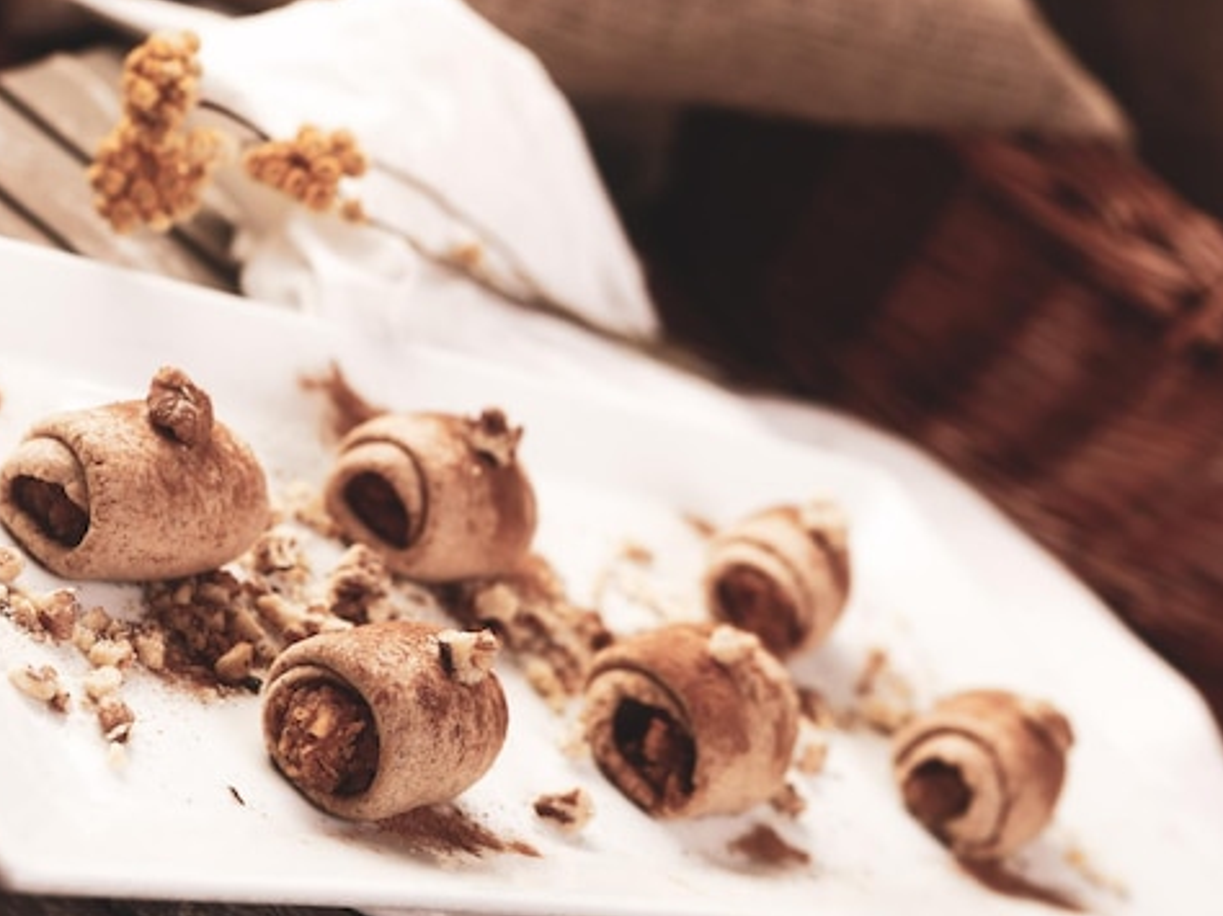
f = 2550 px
- Any idea how far the rolled pastry cookie seen at x=135, y=488 is from the dried seed head seen at x=150, y=176, in centimeters?
- 11.3 cm
- Say how far the point at x=633, y=584 is from the dried flower stem seen at x=457, y=254. Measure in centimeters.
- 10.1 cm
- how far is it the dried plant sprig seen at x=295, y=166 to the point at x=705, y=478
Measure in centimeters.
- 14.2 cm
- Calculate the distance from the point at x=904, y=223 to the point at x=380, y=132. Measure in centimeters.
- 25.7 cm
- Is the separation between the dried flower stem and the camera under 44 cm?
- no
- depth from camera for the rolled pastry cookie seen at x=135, y=488
Measure in centimeters.
- 49.6 cm
- Which of the dried plant sprig seen at x=295, y=166 and the point at x=904, y=223 is at the front, depth-wise?
- the dried plant sprig seen at x=295, y=166
